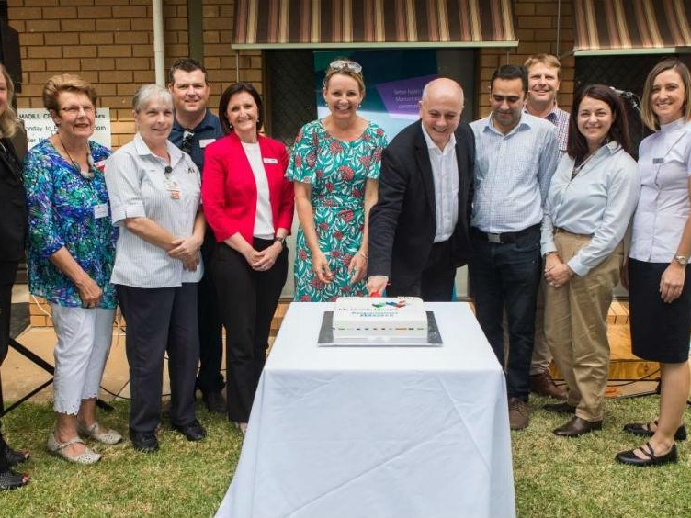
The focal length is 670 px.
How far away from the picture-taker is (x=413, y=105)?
5.24 meters

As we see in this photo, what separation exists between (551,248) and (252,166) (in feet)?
4.99

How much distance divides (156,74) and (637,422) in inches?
157

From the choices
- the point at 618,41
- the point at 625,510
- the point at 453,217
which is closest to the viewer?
the point at 625,510

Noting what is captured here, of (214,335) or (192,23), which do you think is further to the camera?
(192,23)

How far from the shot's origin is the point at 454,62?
17.5ft

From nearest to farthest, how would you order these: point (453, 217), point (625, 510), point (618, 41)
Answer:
1. point (625, 510)
2. point (453, 217)
3. point (618, 41)

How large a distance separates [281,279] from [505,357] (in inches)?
57.2

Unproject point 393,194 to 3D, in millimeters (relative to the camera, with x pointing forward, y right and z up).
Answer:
(2947, 212, 285)

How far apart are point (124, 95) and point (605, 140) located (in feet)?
11.8

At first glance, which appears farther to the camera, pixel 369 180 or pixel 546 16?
pixel 546 16

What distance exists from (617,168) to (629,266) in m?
0.45

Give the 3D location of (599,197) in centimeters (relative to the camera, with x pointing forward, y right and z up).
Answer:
(312, 117, 28)

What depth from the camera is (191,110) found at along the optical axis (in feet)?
11.2

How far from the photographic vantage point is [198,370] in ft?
12.6

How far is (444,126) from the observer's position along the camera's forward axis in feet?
9.15

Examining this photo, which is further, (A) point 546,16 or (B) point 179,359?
(A) point 546,16

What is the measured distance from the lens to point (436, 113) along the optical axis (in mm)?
2754

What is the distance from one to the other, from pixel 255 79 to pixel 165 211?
7.58ft

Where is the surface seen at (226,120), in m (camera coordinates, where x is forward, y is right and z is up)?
(3.30, -0.59, 0.68)

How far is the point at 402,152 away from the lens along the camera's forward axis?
296cm

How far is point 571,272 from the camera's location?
323 centimetres

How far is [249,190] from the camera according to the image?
10.5 ft
